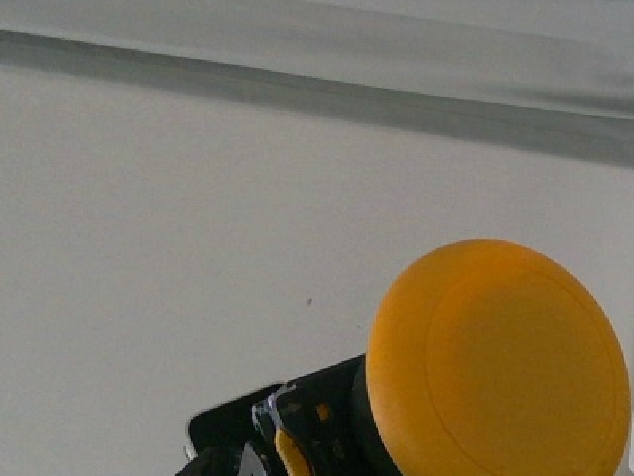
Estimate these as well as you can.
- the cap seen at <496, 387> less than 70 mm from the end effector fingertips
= yes
